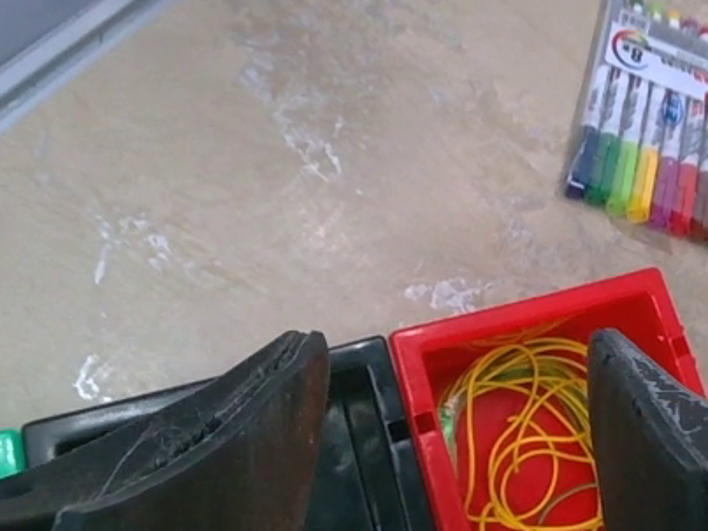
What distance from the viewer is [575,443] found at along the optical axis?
1.156 feet

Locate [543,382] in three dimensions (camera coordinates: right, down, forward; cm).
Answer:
(9.0, 5.6, 35.2)

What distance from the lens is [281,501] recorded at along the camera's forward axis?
12.1cm

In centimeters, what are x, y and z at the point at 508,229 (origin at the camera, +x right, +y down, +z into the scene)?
(8.0, -1.8, 38.4)

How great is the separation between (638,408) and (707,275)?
331 mm

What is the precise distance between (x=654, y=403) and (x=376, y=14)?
0.349m

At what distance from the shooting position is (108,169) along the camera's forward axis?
0.369 metres

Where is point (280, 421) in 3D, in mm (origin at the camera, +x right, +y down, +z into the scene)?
(-10, 23, 119)

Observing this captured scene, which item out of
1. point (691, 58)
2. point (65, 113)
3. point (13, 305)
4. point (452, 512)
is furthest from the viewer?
point (691, 58)

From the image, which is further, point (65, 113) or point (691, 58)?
point (691, 58)

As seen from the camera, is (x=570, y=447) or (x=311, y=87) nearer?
(x=570, y=447)

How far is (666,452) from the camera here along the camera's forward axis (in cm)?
8.2

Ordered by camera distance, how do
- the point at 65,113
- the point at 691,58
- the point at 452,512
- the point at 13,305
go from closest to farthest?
the point at 452,512, the point at 13,305, the point at 65,113, the point at 691,58

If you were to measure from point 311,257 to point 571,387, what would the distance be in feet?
0.453

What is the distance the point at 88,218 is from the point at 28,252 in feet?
0.089

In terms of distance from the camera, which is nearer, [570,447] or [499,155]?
[570,447]

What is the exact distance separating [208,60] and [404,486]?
23.4 cm

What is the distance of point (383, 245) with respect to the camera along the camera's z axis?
0.374 metres

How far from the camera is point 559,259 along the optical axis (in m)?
0.382

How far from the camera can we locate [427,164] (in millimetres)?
389

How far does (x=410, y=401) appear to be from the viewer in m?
0.274

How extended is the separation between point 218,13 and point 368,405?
22.3 centimetres

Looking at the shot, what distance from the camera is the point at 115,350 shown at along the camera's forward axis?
0.348m
